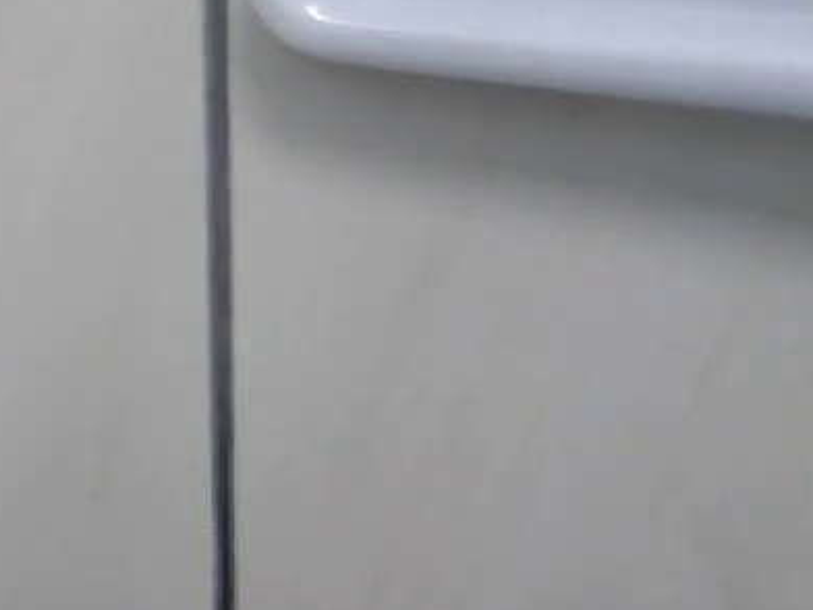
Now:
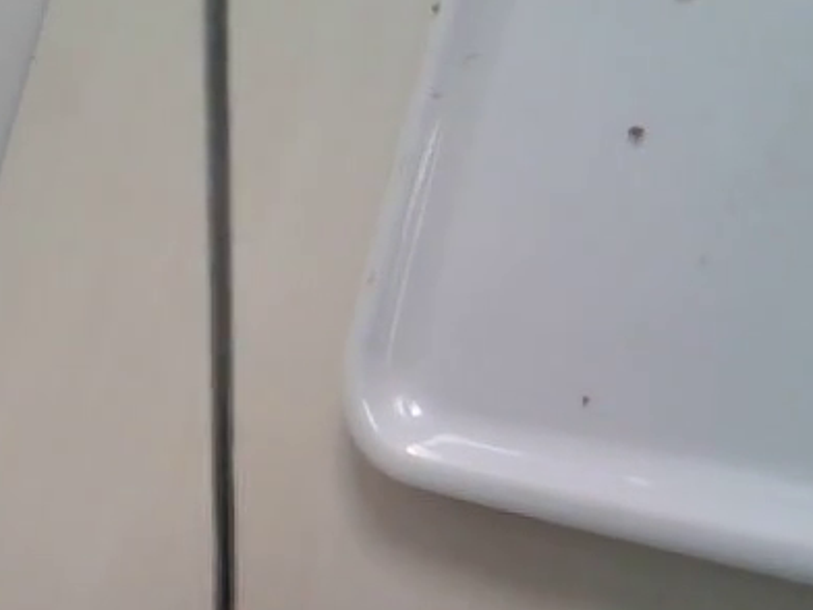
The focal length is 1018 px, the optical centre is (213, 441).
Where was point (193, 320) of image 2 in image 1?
out of view
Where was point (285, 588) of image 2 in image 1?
[160, 200]
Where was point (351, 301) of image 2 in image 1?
out of view
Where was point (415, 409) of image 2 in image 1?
out of view
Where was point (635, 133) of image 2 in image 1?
out of view
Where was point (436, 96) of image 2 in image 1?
out of view
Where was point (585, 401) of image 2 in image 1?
out of view
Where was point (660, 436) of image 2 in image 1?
out of view
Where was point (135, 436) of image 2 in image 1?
out of view
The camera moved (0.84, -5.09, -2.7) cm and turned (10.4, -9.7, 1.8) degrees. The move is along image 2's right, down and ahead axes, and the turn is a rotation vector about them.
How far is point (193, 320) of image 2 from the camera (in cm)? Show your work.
Match in image 1: out of view, so can't triangulate
Estimated depth: about 31.6 cm
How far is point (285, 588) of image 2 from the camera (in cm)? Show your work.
Match in image 1: (160, 200)
Lens distortion: small
Corrected for the turn = (160, 200) rotated by (-10.4, 9.7, -1.8) degrees = (328, 388)
Disparity in y = 388 - 588 = -200 px
Pixels from centre = 388 - 441 = -53 px
Depth = (focal length * move down - pixels from centre * move ahead) / disparity = (1018 * (-5.09) - (-53) * (-2.7)) / (-200) = (-5181.62 - 143.1) / (-200) = -5324.72 / (-200) = 26.6 cm
